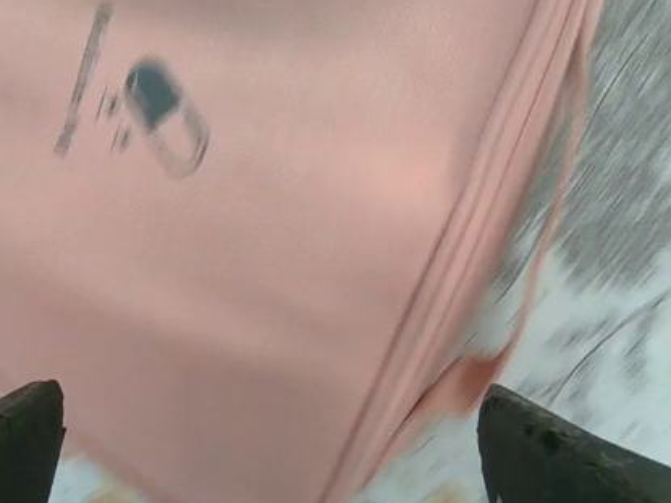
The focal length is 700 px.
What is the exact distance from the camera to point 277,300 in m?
0.235

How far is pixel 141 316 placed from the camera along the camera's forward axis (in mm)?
252

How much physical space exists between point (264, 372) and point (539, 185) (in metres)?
0.129

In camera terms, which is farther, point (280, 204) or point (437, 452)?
point (437, 452)

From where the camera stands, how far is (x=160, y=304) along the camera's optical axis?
9.81 inches

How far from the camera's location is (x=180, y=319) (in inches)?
9.72

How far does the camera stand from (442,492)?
0.957ft

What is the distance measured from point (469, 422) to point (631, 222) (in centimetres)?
9.9

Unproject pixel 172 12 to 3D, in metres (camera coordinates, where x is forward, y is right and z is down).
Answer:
(0.251, -0.059, -0.085)

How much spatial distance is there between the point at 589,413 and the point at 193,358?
15.3cm

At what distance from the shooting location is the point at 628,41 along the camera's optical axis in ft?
0.879

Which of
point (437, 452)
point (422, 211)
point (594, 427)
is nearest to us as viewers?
point (422, 211)

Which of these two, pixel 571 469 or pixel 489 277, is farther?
pixel 489 277

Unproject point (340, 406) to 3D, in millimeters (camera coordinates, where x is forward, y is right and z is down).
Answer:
(230, 1, 52)

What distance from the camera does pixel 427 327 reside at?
0.220 metres

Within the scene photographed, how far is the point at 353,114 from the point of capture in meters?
0.228

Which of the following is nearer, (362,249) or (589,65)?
(362,249)

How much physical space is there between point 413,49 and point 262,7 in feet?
0.180

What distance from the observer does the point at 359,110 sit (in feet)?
0.744

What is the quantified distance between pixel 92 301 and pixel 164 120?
73 millimetres

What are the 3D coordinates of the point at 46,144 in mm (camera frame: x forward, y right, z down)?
(267, -113, -42)

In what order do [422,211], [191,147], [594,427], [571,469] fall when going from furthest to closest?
[594,427] > [191,147] > [422,211] > [571,469]

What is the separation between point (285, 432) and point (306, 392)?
1.7 cm
